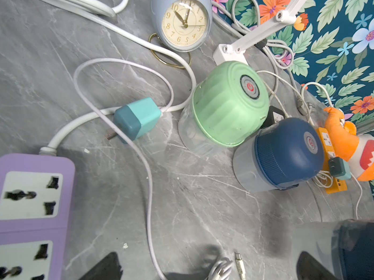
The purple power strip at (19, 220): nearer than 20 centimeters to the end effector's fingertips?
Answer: Yes.
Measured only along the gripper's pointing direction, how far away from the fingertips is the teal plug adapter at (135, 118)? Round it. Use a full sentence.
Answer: The forward distance from the fingertips along the approach axis to the teal plug adapter at (135, 118) is 13 centimeters.
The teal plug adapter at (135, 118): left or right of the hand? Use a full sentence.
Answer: Relative to the gripper, the teal plug adapter at (135, 118) is on the left.
